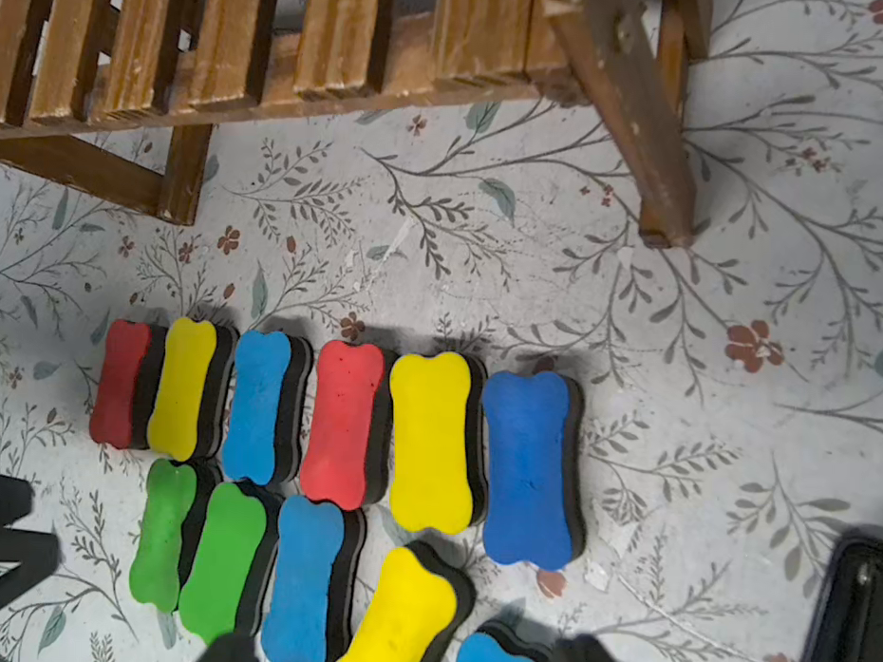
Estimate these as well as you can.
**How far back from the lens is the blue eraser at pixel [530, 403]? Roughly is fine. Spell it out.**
twenty-six centimetres

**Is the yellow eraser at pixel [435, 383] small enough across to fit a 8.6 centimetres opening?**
yes

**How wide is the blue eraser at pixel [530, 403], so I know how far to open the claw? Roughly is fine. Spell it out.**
three centimetres

